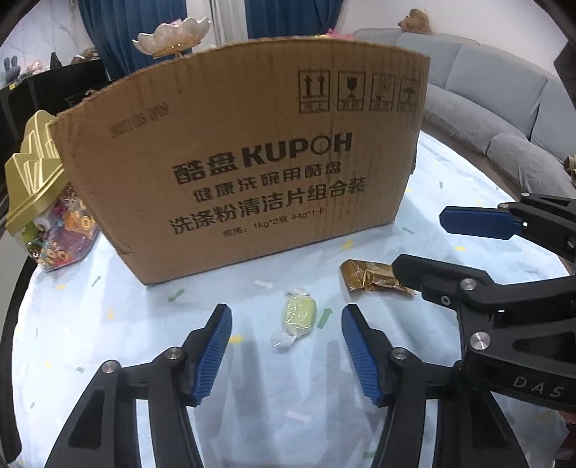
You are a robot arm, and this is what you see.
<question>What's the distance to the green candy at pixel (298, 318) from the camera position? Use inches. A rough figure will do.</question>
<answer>6</answer>
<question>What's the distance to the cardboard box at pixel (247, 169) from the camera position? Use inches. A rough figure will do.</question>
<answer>5</answer>
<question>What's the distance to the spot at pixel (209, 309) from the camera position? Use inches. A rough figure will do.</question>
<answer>6</answer>
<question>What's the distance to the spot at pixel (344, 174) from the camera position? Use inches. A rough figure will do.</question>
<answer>6</answer>
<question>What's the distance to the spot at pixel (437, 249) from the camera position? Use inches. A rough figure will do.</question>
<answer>7</answer>
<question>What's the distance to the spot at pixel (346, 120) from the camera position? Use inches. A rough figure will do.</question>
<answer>5</answer>
